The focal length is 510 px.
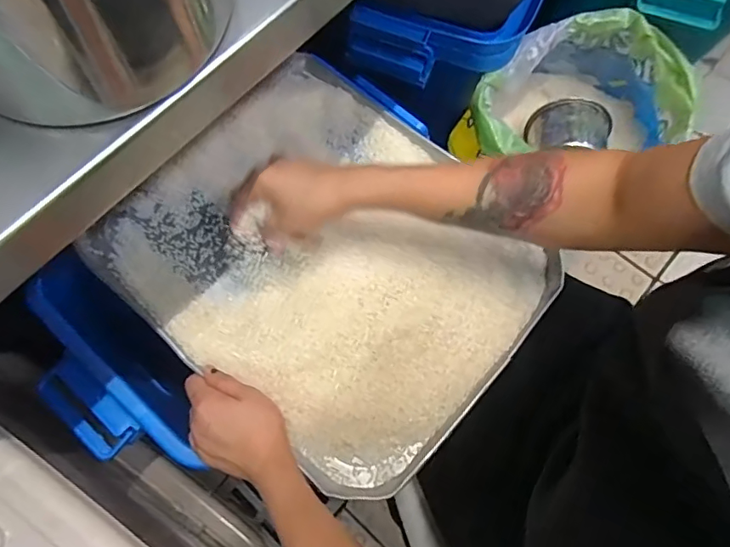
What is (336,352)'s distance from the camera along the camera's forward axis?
495mm

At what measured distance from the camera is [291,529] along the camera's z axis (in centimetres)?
38.6

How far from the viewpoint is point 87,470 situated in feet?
1.87

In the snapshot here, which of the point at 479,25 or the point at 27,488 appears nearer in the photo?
the point at 27,488

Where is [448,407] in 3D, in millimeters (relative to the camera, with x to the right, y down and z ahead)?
(81, 131, 504)

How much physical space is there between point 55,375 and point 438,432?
401 millimetres

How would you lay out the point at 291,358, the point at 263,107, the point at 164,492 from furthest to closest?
the point at 164,492, the point at 263,107, the point at 291,358

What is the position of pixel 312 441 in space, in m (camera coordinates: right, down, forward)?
(-0.052, 0.164, 0.492)

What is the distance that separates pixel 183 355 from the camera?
49.9 centimetres

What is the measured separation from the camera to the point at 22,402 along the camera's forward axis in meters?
0.66

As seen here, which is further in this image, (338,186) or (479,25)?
(479,25)

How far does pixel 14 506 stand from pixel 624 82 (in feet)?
3.01

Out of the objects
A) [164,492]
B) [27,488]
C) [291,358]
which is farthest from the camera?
[164,492]

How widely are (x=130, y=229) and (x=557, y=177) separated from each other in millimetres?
433

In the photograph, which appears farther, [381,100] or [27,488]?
[381,100]

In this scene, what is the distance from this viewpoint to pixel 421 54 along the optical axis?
2.179 ft

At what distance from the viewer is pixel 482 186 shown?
407mm

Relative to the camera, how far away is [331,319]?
49.9 cm

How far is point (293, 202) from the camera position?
1.447 ft

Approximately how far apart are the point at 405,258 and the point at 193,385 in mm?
245

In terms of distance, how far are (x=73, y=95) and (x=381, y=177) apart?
0.24 metres

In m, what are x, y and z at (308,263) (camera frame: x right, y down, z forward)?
(-0.060, -0.010, 0.526)

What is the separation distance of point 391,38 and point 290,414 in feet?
1.57
